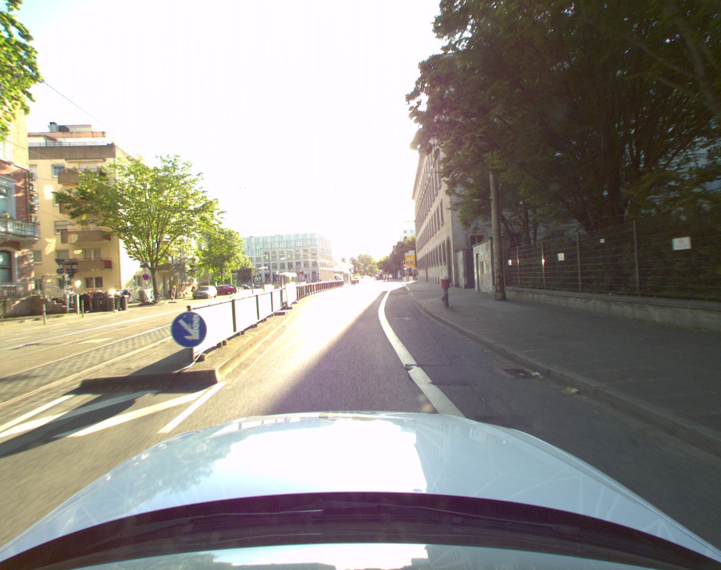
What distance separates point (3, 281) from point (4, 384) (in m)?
19.0

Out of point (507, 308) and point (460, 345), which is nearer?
point (460, 345)

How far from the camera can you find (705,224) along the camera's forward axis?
9.04 meters

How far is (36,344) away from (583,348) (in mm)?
13639

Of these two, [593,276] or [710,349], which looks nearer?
[710,349]

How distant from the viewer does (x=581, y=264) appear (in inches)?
468

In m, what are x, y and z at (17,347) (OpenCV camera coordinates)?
(-9.34, 1.68, 9.26)

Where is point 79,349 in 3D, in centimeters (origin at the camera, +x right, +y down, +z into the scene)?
(-689, 155, 840)

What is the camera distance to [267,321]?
11115mm

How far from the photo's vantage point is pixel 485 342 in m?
7.97

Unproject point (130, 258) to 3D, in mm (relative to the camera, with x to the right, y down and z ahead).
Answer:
(-20816, -2425, 30998)

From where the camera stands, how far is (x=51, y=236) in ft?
108

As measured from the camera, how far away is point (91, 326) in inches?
571

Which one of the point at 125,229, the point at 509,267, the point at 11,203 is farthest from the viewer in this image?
the point at 125,229

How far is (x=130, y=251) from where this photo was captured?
31298mm

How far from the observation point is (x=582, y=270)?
11873mm

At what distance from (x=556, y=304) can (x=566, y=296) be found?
0.44 m

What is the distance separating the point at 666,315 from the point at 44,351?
47.7 feet

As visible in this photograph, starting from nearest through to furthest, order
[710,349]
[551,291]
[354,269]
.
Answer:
[710,349] → [551,291] → [354,269]

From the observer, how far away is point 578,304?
11.3m

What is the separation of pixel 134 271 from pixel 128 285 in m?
2.08

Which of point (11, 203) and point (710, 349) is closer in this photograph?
point (710, 349)

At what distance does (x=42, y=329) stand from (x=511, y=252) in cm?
2265
